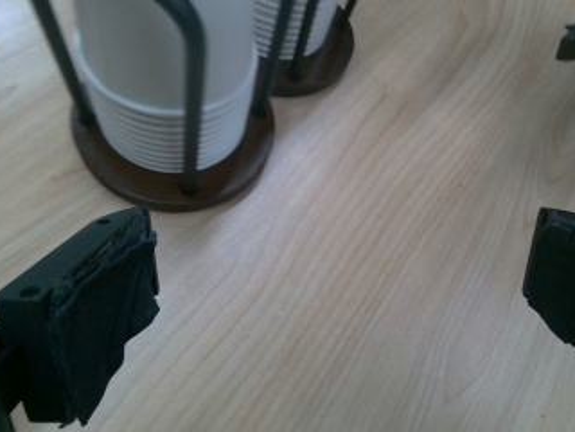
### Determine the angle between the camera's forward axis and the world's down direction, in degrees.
26

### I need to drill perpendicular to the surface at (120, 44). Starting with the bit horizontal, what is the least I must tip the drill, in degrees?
9

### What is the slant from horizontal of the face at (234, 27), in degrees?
81

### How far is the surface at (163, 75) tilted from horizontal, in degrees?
82

